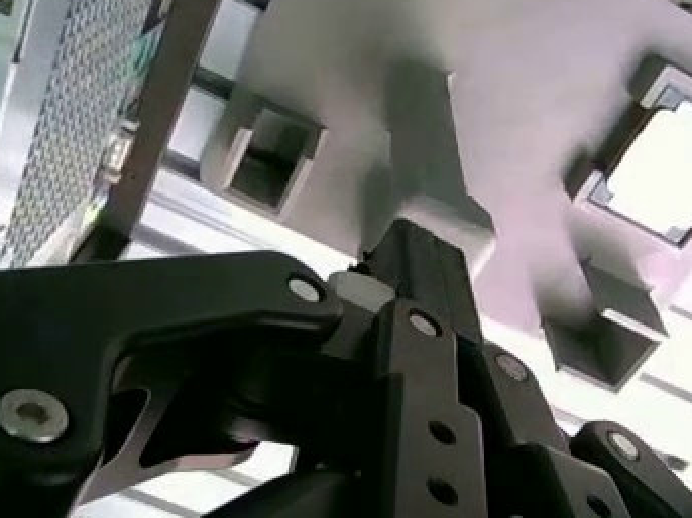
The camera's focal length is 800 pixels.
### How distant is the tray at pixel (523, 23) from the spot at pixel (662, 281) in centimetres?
~13.5 cm

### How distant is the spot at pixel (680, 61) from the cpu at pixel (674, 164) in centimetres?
~4.0 cm

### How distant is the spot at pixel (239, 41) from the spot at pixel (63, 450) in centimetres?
~28.0 cm

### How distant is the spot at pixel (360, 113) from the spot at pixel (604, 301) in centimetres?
~12.8 cm

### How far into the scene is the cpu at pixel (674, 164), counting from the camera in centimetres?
32.0 cm.

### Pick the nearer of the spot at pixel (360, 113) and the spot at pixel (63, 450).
The spot at pixel (63, 450) is closest.

